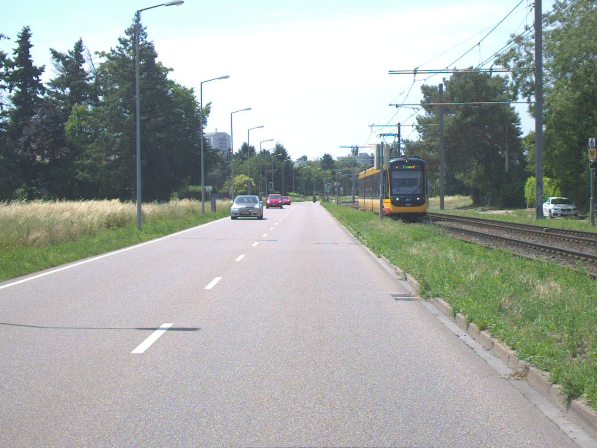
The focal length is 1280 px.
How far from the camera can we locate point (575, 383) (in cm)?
899

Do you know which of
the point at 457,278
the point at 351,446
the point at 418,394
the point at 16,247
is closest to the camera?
the point at 351,446

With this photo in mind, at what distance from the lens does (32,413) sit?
9.11m

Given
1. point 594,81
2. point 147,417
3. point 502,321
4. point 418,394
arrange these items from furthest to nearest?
point 594,81 → point 502,321 → point 418,394 → point 147,417

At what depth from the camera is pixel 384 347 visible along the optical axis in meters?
13.2

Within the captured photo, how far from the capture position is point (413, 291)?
2069 centimetres

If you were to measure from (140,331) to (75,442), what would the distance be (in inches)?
262

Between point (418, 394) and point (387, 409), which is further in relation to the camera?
point (418, 394)

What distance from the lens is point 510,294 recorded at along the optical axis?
48.9ft

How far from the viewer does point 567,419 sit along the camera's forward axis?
351 inches

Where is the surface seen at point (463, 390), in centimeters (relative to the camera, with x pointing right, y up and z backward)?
(132, -132, -1017)

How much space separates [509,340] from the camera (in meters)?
12.6

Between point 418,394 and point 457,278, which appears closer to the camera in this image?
point 418,394

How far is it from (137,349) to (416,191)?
194 ft

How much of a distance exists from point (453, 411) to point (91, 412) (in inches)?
102

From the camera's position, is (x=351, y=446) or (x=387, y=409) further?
(x=387, y=409)

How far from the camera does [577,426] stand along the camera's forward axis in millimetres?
8604

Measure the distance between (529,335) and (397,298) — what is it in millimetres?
7033

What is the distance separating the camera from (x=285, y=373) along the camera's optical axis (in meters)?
11.2

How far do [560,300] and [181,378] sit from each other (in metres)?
5.73

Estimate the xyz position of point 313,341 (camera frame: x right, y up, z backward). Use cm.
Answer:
(16, -124, -1362)

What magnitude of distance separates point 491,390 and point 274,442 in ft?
9.04

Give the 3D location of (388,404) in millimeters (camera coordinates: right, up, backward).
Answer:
(678, -1342, -9586)
